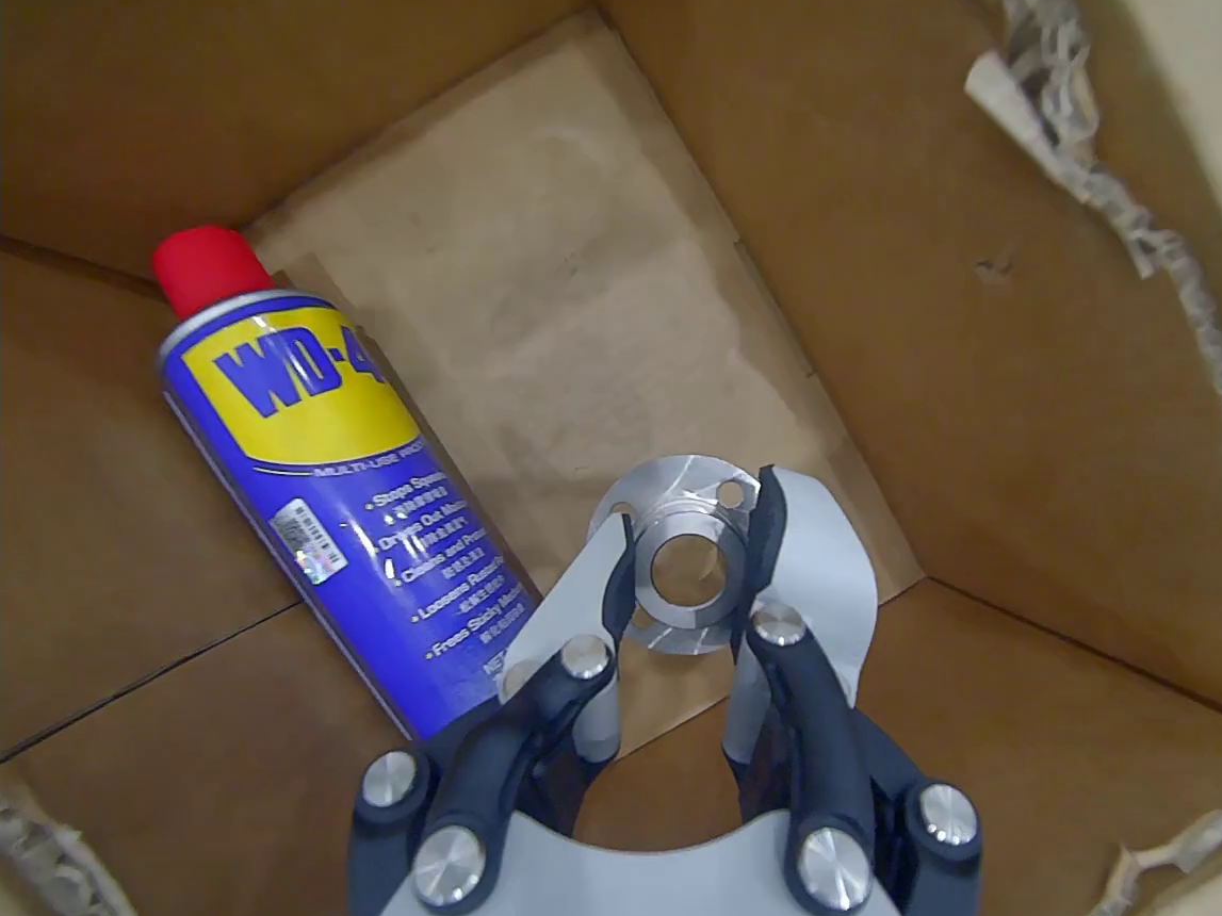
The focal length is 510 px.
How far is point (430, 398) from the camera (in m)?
0.213
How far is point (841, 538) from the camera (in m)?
0.096
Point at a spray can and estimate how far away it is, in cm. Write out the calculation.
Pixel: (267, 377)
Opposite edges: (251, 521), (410, 413)
Size in pixels = sqrt((410 - 251)^2 + (521 - 413)^2) = 192 px
True size: about 6.1 cm
Distance from the camera = focal length * true size / size in pixels = 510 * 6.1 / 192 = 16.2 cm
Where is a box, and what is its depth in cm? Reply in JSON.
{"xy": [831, 229], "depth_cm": 15.3}
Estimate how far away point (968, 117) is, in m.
0.091
